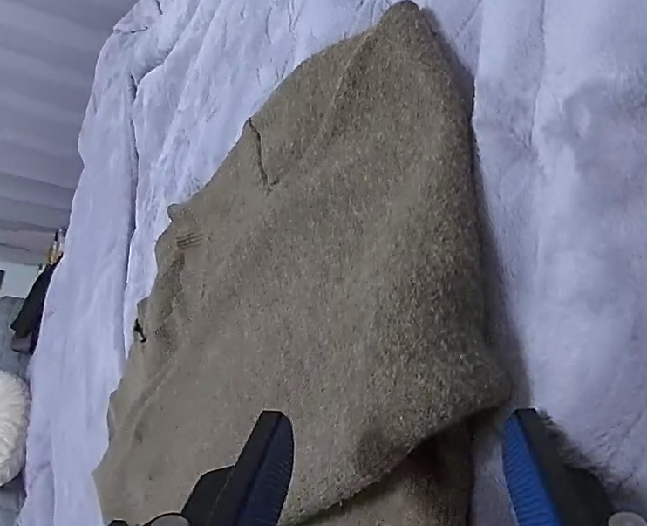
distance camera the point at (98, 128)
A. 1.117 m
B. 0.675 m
A
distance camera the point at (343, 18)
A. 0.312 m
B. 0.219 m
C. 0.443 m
B
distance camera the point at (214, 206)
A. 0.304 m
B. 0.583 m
A
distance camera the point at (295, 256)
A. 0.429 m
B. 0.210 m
B
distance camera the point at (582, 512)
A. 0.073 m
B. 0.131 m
A
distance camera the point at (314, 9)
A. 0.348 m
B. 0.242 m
B
